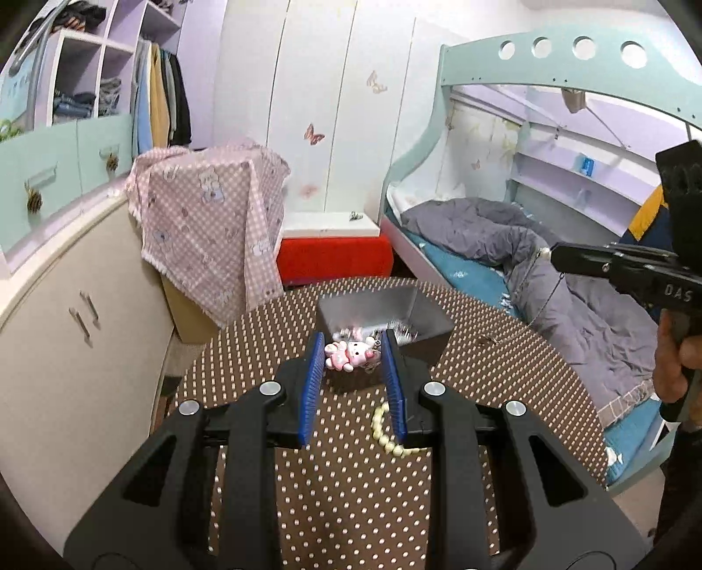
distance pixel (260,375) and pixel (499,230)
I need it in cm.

approximately 125.2 centimetres

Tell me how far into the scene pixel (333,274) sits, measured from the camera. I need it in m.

approximately 1.574 metres

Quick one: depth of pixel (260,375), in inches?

approximately 11.1 inches

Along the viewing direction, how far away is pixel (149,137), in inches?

approximately 29.8 inches

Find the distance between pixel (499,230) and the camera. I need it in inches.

approximately 46.2 inches

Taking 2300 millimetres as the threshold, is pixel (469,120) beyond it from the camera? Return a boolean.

false

